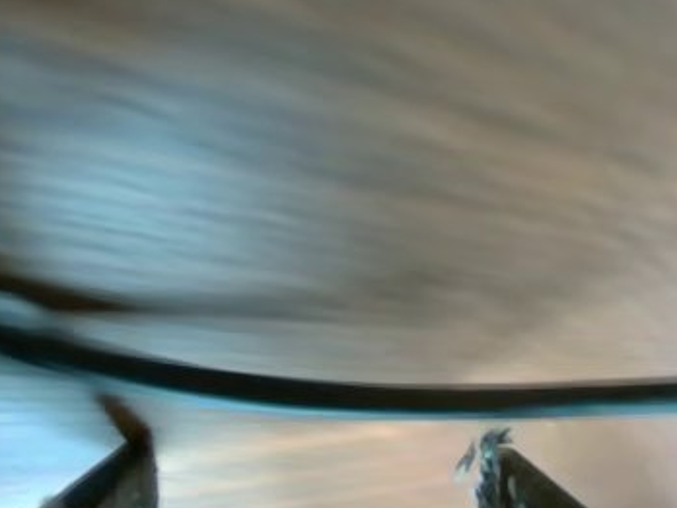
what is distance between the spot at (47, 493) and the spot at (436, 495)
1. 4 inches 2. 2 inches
1

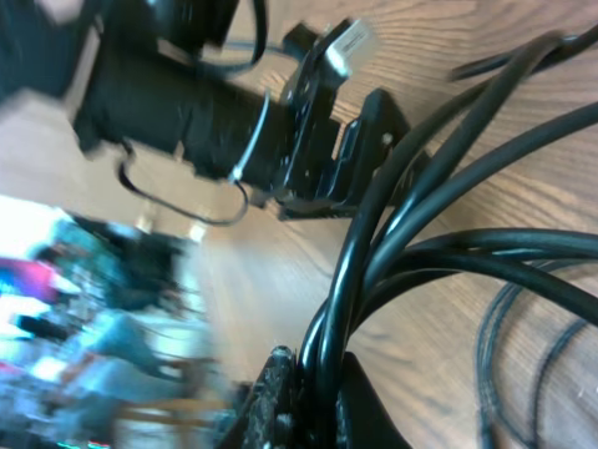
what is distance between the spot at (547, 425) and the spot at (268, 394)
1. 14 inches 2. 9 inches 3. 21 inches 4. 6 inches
2

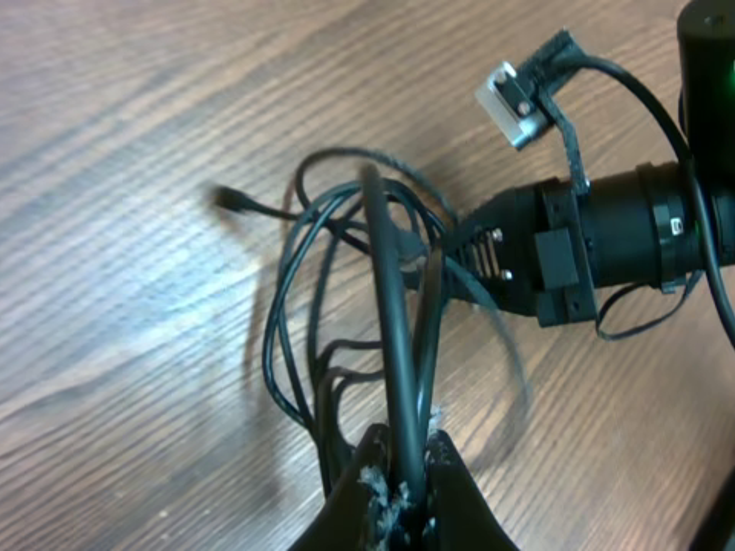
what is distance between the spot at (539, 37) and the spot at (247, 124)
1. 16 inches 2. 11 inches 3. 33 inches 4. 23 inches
2

